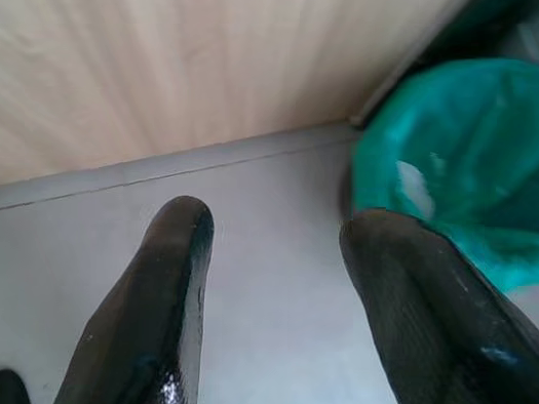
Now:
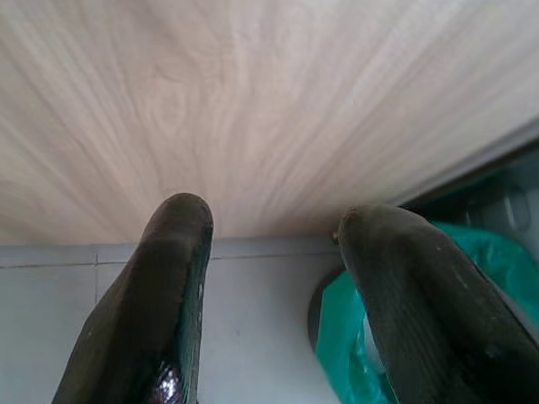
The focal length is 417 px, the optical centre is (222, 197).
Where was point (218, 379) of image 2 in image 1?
[261, 272]
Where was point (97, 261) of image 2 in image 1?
[126, 183]
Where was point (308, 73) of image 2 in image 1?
out of view
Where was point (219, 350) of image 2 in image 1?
[258, 245]
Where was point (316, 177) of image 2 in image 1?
[338, 8]
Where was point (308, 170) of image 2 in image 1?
out of view
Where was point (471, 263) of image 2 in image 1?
on the gripper
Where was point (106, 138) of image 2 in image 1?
out of view
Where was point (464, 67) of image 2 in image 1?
out of view
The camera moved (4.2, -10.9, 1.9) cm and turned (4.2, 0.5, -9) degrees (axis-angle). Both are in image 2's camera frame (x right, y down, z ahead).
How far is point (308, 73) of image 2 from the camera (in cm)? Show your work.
Same point in image 1: out of view, so can't triangulate
Depth by eye ≈ 19.3 cm
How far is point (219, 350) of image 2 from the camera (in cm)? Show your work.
Same point in image 1: (258, 245)
Lens distortion: small
Corrected for the turn = (258, 245) rotated by (-4.2, -0.5, 9) degrees = (244, 281)
Shift in y = 281 − 350 = -69 px
Pixels from centre = 281 − 197 = 84 px
Depth = (focal length × move down − pixels from centre × move ahead) ÷ shift = (417 × (-10.9) − 84 × 1.9) ÷ (-69) = (-4545.3 − 159.6) ÷ (-69) = -4704.9 ÷ (-69) = 68.2 cm
